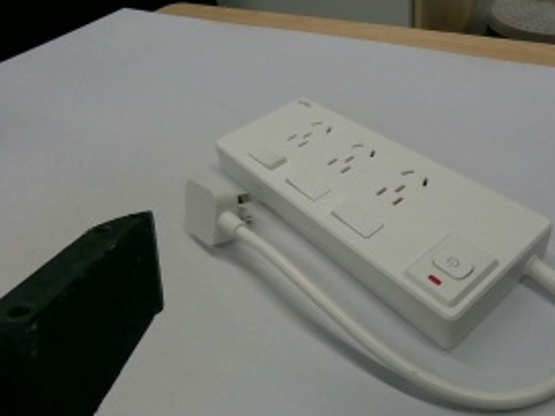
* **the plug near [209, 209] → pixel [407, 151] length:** 0.130 metres
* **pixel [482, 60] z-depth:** 0.404 metres
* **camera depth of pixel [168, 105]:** 0.441 metres
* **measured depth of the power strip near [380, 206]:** 0.247 metres
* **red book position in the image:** red book not found
